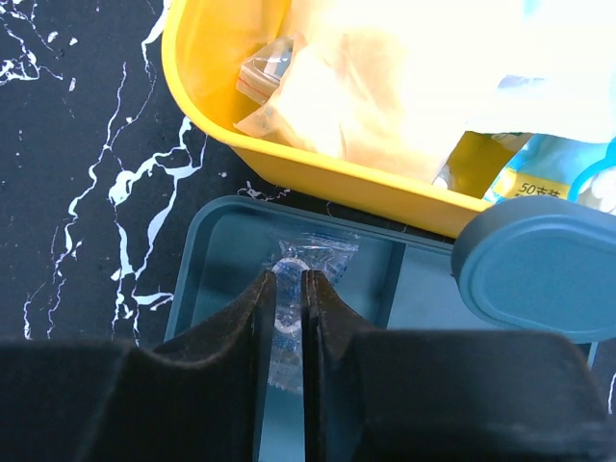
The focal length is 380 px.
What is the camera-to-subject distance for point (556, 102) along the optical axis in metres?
0.14

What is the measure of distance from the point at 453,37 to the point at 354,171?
6.3cm

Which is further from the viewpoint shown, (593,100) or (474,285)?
(593,100)

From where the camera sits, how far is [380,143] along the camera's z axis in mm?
139

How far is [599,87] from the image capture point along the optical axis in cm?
13.6

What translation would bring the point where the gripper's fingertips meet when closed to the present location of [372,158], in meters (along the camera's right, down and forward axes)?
(0.032, -0.045, -0.007)

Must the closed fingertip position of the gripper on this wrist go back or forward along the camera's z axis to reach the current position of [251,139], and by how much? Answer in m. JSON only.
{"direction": "back", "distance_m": 0.058}

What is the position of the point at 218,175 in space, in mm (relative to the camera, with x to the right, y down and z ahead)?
(-51, -33, 214)

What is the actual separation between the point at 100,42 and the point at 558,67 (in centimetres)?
22.6

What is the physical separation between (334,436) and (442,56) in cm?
11.4

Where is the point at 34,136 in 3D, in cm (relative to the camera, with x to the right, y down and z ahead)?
(-15.4, -5.5, 21.0)

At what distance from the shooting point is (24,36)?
20.9 cm

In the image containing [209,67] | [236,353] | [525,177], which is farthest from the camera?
[525,177]

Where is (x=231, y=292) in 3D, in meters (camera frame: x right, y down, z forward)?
(-0.043, 0.032, 0.213)

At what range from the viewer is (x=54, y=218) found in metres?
0.21

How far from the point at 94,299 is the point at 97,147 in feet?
0.28

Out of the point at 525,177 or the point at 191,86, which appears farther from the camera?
the point at 525,177

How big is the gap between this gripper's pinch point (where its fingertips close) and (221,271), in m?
0.08

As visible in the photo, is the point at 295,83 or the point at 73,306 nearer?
the point at 295,83

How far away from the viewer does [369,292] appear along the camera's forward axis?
21.5 cm

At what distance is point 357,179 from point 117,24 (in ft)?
0.64

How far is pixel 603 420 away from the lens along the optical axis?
0.03 m

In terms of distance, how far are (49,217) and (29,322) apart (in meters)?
0.06

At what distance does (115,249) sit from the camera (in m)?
0.21

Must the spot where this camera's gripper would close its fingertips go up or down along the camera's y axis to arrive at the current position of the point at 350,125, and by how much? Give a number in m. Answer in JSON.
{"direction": "up", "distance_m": 0.057}

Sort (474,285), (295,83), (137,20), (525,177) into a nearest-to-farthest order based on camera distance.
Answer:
(474,285), (295,83), (525,177), (137,20)

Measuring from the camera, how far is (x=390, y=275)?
20.9 cm
